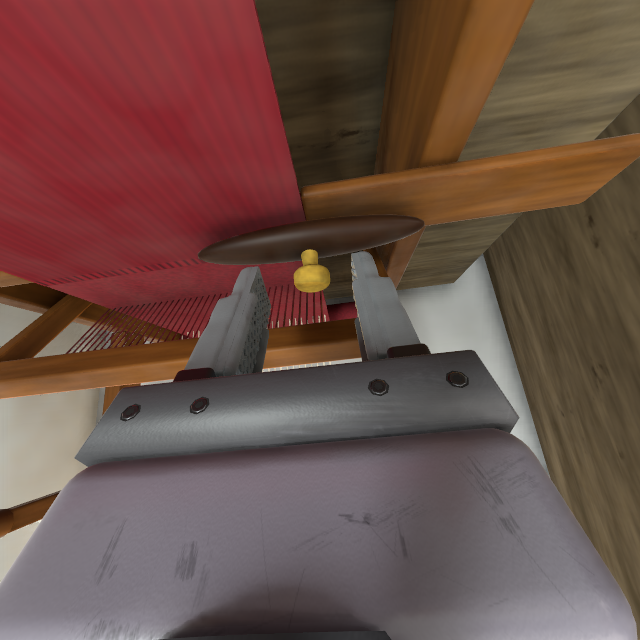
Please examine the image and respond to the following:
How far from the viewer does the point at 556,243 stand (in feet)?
1.377

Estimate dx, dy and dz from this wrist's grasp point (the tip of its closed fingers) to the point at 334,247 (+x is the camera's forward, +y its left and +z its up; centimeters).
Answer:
(1.0, -1.5, 2.2)

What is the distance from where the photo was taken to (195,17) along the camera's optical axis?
7.6 cm

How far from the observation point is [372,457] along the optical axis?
0.161ft

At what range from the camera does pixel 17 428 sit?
47.5 cm

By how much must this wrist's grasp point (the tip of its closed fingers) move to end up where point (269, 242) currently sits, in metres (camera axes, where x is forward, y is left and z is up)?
(0.005, 0.023, 0.024)

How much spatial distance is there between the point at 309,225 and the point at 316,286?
0.035m

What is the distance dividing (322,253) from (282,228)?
0.029m

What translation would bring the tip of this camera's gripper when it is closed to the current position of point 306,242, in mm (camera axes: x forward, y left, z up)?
(5, 1, 24)

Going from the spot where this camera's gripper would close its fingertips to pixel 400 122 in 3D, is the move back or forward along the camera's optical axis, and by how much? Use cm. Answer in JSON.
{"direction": "forward", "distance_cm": 1.9}

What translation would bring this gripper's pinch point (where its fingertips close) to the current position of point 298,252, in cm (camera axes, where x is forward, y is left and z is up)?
(1.1, 0.7, 1.9)

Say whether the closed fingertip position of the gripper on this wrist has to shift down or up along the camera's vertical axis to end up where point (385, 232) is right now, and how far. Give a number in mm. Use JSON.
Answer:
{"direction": "up", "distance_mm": 30}

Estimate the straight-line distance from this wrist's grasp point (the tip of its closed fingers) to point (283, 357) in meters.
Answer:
0.062

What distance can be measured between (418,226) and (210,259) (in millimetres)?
131

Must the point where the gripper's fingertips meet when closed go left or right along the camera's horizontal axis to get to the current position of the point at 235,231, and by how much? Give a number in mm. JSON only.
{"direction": "left", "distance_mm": 48}

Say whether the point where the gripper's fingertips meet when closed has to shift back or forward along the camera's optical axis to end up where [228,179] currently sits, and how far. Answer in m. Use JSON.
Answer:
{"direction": "back", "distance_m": 0.020}

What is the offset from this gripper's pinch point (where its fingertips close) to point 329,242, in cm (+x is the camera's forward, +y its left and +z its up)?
(0.6, -1.2, 2.4)

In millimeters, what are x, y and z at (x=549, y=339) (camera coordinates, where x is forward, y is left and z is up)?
(458, -396, -34)

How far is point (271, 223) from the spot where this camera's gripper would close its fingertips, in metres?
0.049

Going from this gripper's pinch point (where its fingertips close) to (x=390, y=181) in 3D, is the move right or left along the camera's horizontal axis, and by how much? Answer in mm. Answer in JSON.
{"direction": "right", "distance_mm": 45}
